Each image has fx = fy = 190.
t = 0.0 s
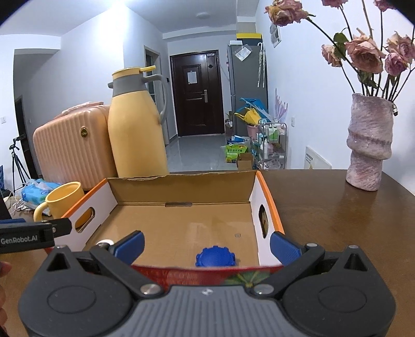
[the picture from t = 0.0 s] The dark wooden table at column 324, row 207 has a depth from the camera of 0.343 meters.
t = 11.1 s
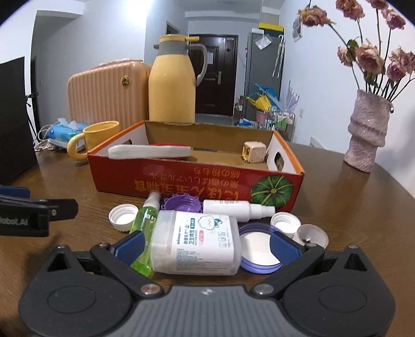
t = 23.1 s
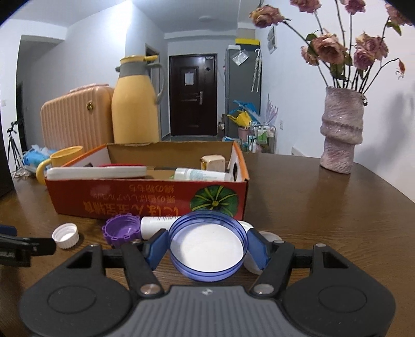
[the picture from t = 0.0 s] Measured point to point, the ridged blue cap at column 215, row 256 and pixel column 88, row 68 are 3.240 meters apart.
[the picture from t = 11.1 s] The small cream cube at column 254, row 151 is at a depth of 0.404 meters.
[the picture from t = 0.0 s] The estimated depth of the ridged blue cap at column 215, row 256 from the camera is 0.239 meters.
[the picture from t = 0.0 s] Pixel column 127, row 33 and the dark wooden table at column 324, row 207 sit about 3.226 meters from each other.
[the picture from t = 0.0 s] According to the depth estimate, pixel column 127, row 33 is 2.019 meters from the camera.
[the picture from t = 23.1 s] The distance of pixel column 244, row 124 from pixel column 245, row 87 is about 0.709 meters.
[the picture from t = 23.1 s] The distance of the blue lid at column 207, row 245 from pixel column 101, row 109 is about 0.514 meters.
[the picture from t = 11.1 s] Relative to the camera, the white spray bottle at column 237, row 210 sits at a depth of 0.239 meters.
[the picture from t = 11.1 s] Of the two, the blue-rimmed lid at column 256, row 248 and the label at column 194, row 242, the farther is the blue-rimmed lid.
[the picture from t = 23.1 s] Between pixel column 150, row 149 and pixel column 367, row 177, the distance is 0.626 meters.
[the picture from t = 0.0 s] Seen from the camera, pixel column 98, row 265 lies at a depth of 0.072 meters.
